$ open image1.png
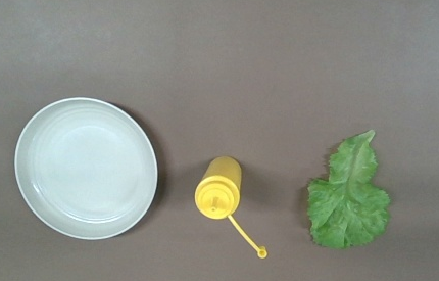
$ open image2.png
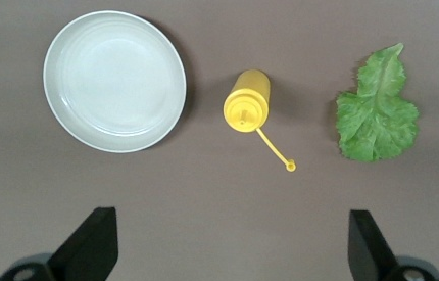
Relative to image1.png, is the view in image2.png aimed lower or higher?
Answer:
lower
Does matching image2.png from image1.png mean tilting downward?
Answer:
yes
